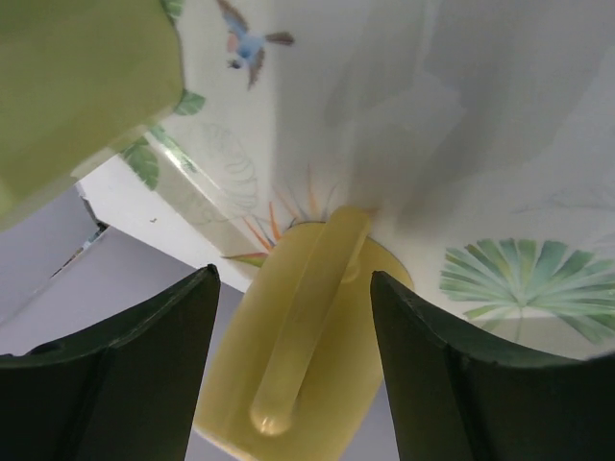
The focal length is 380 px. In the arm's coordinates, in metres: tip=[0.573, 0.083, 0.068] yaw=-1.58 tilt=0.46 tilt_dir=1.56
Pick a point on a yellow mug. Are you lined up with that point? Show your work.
Yellow mug: at (299, 384)
Going straight down, the gripper lands at: (337, 207)
Offset right in the picture: about 0.019 m, after correcting for the viewing angle (in raw pixels, the point is left of the landing spot)
Offset up in the picture: about -0.011 m
Picture right, in the arm's axes = (cos(yaw), sin(yaw)) = (cos(-1.58), sin(-1.58)) = (-0.009, -1.000)
Picture up, in the arm's axes = (-sin(yaw), cos(yaw)) = (1.000, -0.009)
Move = offset right * picture right + offset up * picture up = 0.019 * (-0.009, -1.000) + (-0.011) * (1.000, -0.009) = (-0.011, -0.019) m
Goal = tip + move = (0.573, 0.083) + (-0.011, -0.019) = (0.562, 0.064) m
Distance to move = sqrt((-0.011)^2 + (-0.019)^2) = 0.022 m
Lined up (within 0.02 m)? 0.022 >= 0.02, so no
